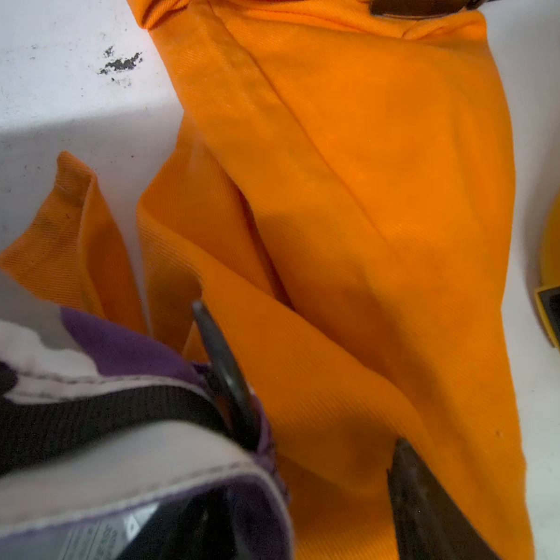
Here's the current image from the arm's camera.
Operator: Tell me if the tool tip is pointed at the unpinned orange cloth trousers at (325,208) with no more than 3 cm of miss.
Robot: Nope
Operator: In gripper-forward terms, how far away is the unpinned orange cloth trousers from the tips? Use cm. Just the number.
Robot: 6.7
